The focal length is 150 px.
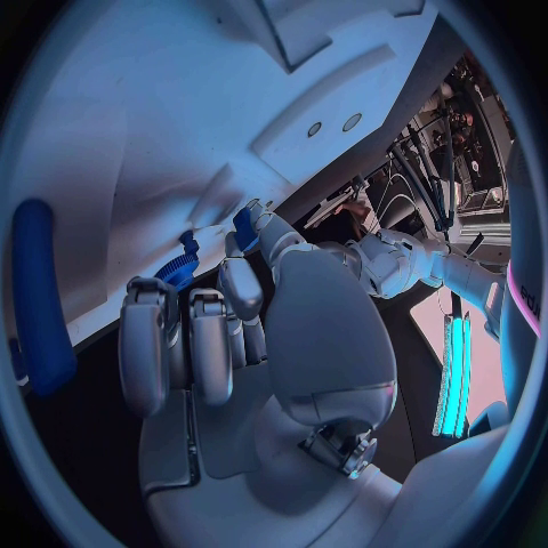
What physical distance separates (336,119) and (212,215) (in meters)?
0.12

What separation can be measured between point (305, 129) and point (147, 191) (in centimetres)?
10.2

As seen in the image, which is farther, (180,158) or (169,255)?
(169,255)

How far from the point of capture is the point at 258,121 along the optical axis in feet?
0.23

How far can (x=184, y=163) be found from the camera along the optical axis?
0.07 metres

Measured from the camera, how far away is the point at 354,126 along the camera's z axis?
10.9cm

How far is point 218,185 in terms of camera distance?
93 millimetres

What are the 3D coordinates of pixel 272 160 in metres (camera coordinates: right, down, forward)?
(0.001, -0.066, 0.100)

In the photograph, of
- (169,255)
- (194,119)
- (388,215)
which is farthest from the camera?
(388,215)

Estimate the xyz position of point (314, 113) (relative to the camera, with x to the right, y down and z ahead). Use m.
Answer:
(0.028, -0.081, 0.075)

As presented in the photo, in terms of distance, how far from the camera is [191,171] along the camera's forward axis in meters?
0.07

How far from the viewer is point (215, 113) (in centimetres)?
5.2

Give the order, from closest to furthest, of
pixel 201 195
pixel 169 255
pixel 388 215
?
1. pixel 201 195
2. pixel 169 255
3. pixel 388 215

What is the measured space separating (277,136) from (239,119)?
0.03 meters

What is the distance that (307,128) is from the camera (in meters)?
0.09

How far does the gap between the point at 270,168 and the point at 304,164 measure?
41 millimetres

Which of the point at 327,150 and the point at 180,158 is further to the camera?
the point at 327,150

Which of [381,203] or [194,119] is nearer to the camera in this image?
[194,119]

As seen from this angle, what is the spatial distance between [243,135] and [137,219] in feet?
0.24

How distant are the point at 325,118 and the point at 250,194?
0.08 metres

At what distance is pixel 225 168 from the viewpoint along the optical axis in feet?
0.29

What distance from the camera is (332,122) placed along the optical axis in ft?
0.30

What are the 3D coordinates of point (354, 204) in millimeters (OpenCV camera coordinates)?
(924, -600, 1477)
